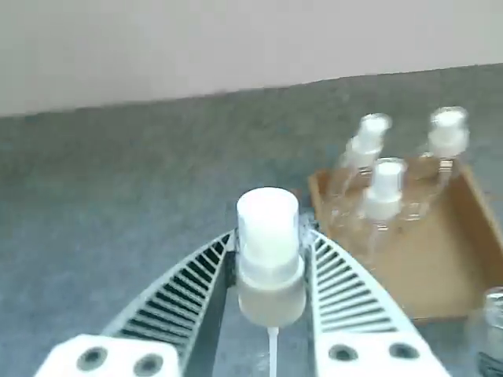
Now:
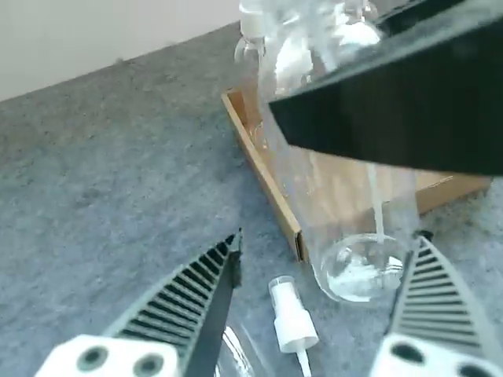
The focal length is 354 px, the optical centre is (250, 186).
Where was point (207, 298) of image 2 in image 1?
on the gripper
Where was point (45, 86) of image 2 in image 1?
[154, 101]
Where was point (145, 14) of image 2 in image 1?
[254, 63]
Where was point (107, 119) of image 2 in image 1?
[204, 154]
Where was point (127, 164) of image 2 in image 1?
[217, 204]
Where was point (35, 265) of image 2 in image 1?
[140, 274]
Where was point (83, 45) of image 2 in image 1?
[195, 78]
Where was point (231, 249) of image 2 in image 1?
on the gripper
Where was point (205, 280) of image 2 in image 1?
on the gripper
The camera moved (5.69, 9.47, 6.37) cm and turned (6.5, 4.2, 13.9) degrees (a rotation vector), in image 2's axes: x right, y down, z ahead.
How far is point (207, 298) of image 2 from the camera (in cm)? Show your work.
Match in image 1: it moves with the camera, so can't triangulate
Estimated depth ≈ 9.9 cm
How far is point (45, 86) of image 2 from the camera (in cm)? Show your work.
Match in image 1: (154, 101)
Lens distortion: small
With the camera's turn undone = (154, 101) rotated by (-6.5, -4.2, -13.9) degrees = (115, 169)
Disparity in y = 169 - 86 = 83 px
Pixels from centre = 169 - 186 = -17 px
Depth = (focal length · move down - pixels from centre · move ahead) / disparity = (354 · 9.47 - (-17) · 6.37) / 83 = (3352.38 - (-108.29)) / 83 = 3460.67 / 83 = 41.7 cm
